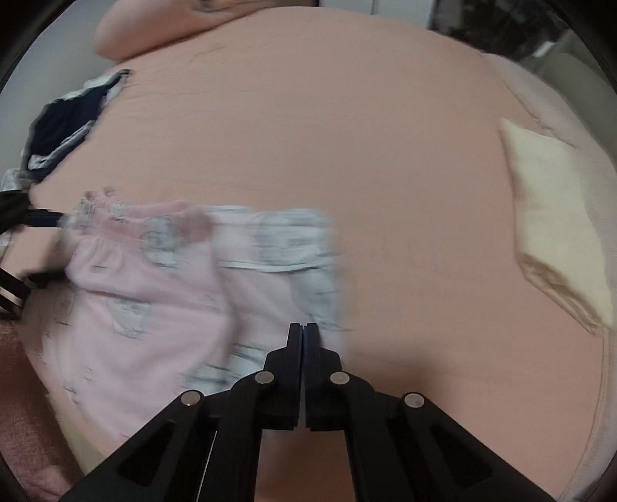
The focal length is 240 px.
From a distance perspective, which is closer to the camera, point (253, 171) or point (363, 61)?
point (253, 171)

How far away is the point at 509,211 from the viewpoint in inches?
5.34

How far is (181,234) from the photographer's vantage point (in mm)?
137

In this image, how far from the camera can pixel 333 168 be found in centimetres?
15.5

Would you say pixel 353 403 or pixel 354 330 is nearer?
pixel 353 403

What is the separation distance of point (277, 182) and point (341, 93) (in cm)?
13.7

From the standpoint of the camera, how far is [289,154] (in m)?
0.162

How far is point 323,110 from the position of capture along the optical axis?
0.184 m

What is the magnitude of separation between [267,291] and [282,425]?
0.072 m

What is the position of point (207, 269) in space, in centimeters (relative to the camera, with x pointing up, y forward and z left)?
(-0.4, 12.9, 5.8)

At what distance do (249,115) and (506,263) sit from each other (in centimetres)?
24.7

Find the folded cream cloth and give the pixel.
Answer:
(555, 232)

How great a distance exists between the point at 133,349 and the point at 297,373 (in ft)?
0.363

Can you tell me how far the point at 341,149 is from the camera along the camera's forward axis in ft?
0.529

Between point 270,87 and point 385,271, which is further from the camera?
point 270,87

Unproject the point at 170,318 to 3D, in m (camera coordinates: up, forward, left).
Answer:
(-0.032, 0.121, 0.081)

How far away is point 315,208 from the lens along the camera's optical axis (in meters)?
0.142

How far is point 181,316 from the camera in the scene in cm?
12.1
